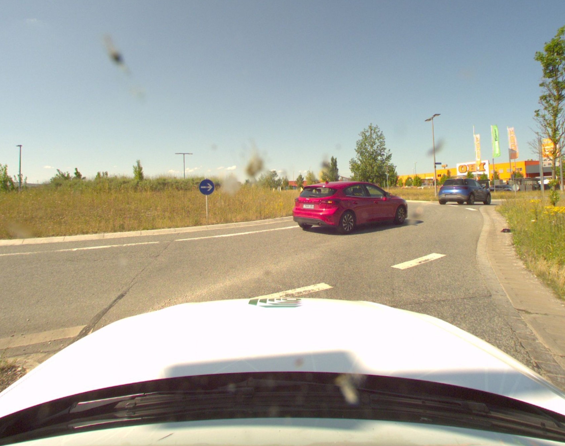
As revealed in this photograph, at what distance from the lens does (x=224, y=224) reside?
1093cm

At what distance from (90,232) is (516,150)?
174 ft

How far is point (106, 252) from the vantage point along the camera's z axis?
718 centimetres

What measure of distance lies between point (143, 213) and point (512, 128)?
51270mm

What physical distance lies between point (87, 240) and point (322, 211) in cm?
649

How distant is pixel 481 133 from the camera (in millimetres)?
42726

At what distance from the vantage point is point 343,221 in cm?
892

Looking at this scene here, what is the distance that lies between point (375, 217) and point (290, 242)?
10.5 ft

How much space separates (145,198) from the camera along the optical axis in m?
14.4

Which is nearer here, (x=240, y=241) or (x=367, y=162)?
(x=240, y=241)

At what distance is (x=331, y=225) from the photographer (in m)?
8.76

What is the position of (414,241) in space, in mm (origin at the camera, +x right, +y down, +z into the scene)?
(3012, 392, 7721)

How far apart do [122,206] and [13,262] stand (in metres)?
6.76

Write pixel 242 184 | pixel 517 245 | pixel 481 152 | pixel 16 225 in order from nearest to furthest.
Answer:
pixel 517 245 → pixel 16 225 → pixel 242 184 → pixel 481 152

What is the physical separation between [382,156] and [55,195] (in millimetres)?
44443

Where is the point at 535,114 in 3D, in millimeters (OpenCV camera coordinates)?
(8841, -3782, 11244)

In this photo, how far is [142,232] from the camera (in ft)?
31.4

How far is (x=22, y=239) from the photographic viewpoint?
8666 mm

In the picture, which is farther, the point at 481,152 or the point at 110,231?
the point at 481,152

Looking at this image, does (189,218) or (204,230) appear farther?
(189,218)

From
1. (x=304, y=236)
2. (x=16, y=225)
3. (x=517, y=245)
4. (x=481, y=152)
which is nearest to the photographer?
(x=517, y=245)

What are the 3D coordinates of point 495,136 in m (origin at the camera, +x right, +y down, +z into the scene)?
(29.31, -11.95, 44.60)

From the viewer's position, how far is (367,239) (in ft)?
26.4
